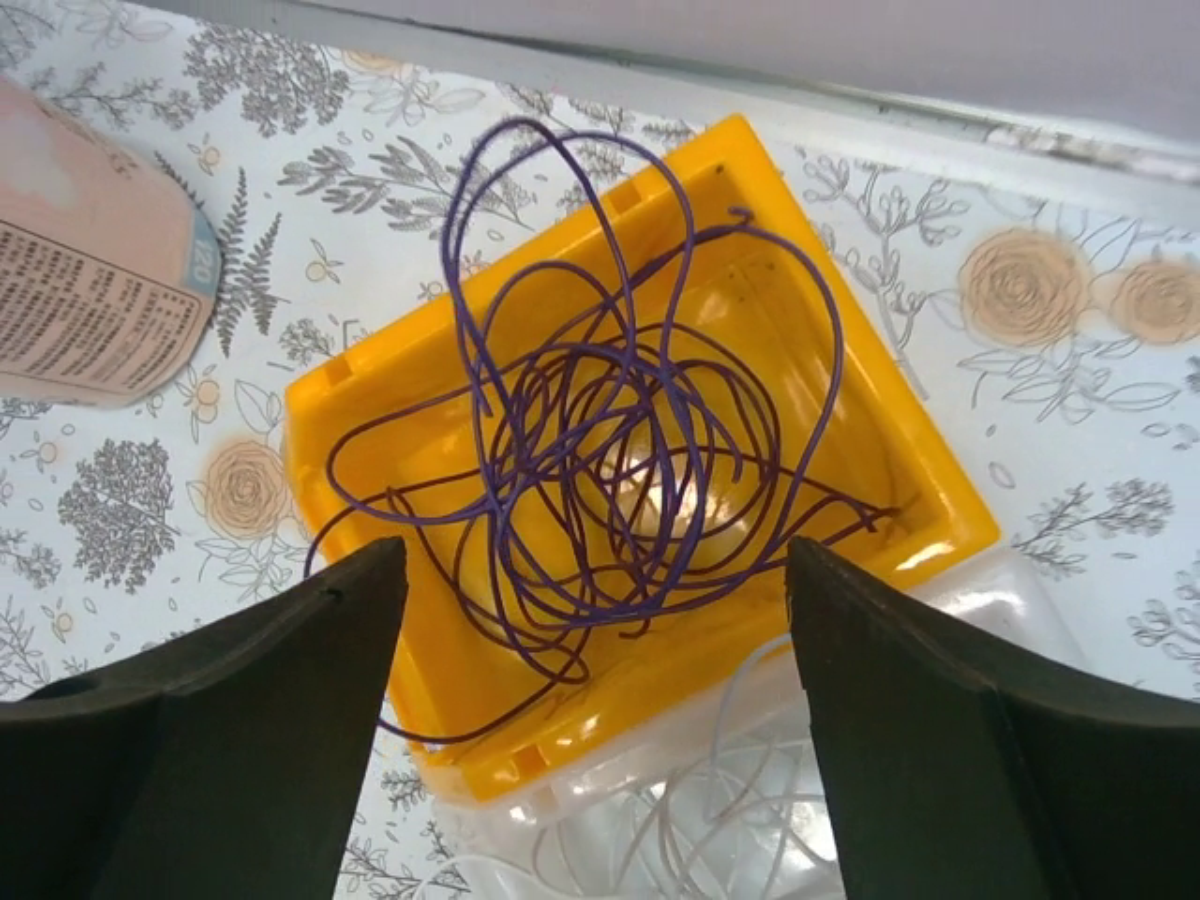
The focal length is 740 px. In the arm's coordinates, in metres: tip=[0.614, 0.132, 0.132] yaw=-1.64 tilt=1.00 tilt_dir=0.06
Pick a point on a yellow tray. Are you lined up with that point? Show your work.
Yellow tray: at (760, 317)
Where the gripper would land, going straight down: (653, 550)
Offset right in the picture ≈ 0.036 m
Offset up in the picture ≈ 0.078 m
Picture right, in the arm's axes = (cos(yaw), sin(yaw)) = (cos(-1.64), sin(-1.64)) = (-0.069, -0.998)
Picture up, in the arm's axes = (-sin(yaw), cos(yaw)) = (0.998, -0.069)
Move = offset right * picture right + offset up * picture up = 0.036 * (-0.069, -0.998) + 0.078 * (0.998, -0.069) = (0.075, -0.041) m
Target = tip + move = (0.614, 0.132) + (0.075, -0.041) = (0.689, 0.091) m
Distance to move = sqrt(0.075^2 + (-0.041)^2) = 0.085 m
Lined up (within 0.02 m)? 0.085 >= 0.02, so no
